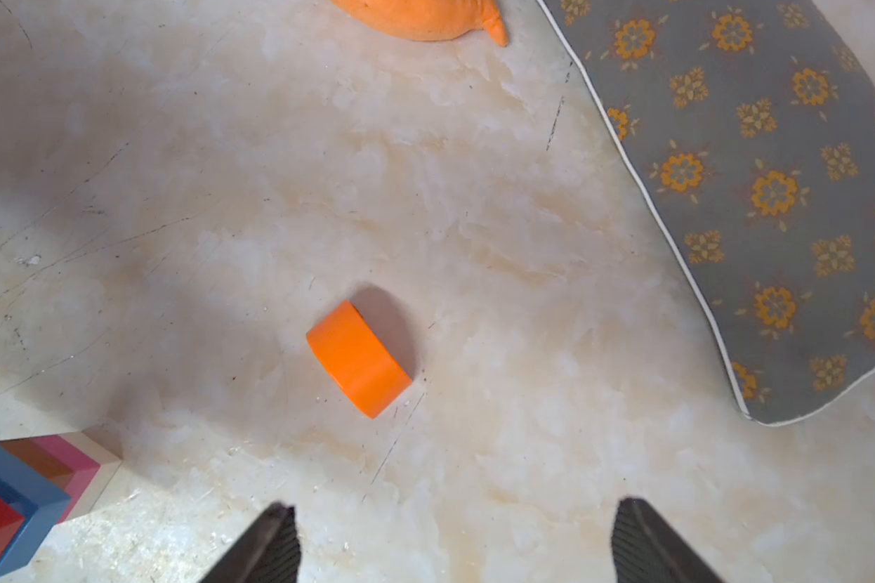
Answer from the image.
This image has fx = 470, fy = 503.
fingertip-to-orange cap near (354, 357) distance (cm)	18
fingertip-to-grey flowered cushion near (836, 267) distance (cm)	29
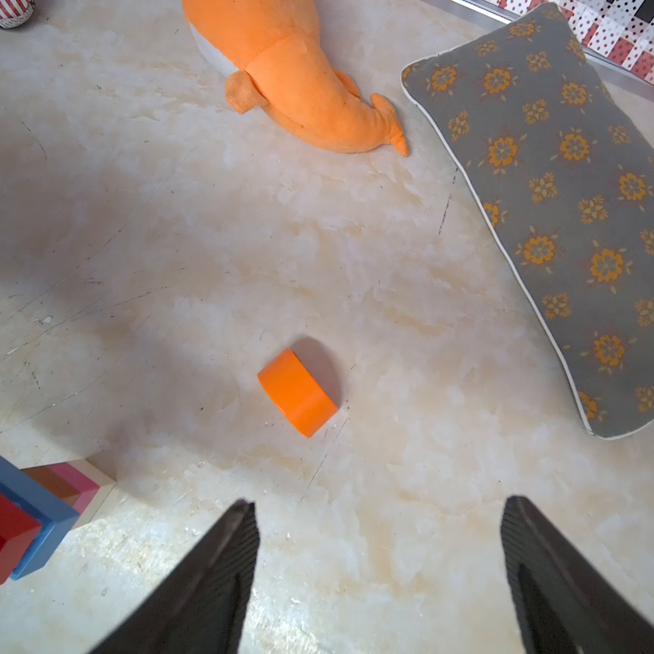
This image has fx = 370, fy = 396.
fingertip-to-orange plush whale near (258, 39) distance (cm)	35
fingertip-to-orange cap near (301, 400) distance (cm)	18
